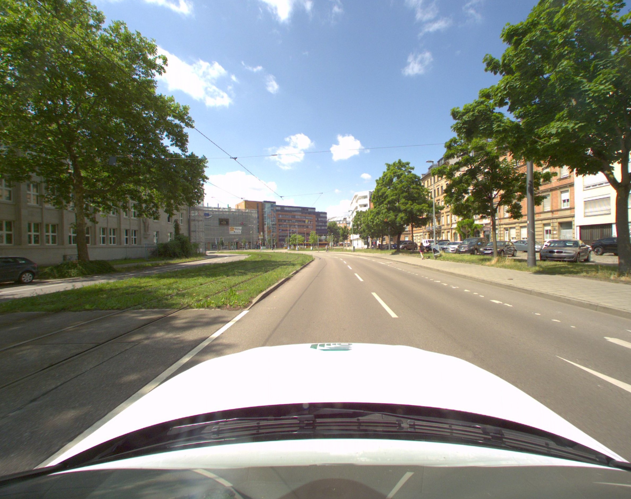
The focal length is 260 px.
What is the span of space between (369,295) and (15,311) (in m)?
9.13

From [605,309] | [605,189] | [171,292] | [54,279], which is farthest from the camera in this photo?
[605,189]

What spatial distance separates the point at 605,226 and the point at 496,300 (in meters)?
28.9

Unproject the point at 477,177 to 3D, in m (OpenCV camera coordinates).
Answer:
(10.07, -4.40, 15.47)

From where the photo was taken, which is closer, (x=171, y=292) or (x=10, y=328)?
(x=10, y=328)

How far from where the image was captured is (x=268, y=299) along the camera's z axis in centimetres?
732

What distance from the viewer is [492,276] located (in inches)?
418

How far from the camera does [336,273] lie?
46.1 feet

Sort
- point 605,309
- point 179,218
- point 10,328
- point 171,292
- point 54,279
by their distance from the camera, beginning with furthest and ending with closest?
point 179,218, point 54,279, point 171,292, point 605,309, point 10,328

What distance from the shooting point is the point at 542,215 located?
30.5 m

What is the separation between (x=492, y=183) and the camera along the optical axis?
15295 mm

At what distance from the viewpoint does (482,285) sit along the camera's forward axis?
951cm

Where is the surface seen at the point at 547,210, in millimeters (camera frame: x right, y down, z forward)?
(27947, -4649, 29574)

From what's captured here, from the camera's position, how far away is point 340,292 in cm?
822

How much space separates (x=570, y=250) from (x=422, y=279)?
10.5 m

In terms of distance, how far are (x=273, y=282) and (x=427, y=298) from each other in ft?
18.1

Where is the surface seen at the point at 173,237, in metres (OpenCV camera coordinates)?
(-22.91, -1.89, 42.99)

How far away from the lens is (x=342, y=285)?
9.73m

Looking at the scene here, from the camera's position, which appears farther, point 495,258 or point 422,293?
point 495,258

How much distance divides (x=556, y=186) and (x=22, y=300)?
42.4m

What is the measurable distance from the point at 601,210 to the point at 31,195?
5549 cm

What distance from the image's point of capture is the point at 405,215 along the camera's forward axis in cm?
2874

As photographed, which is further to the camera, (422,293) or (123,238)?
(123,238)
